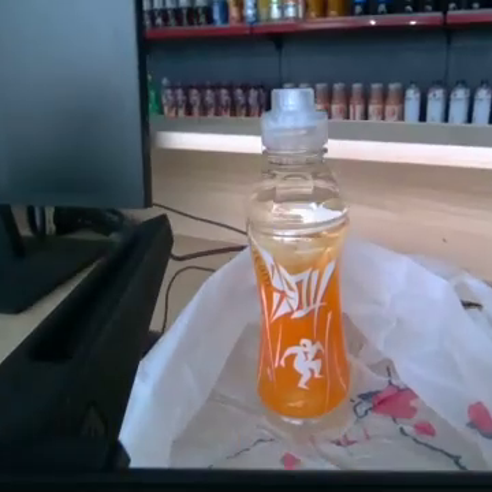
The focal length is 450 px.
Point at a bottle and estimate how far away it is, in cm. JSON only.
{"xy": [298, 324], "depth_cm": 29.5}
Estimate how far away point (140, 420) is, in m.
0.259
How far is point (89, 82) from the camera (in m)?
0.476
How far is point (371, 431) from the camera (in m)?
0.331
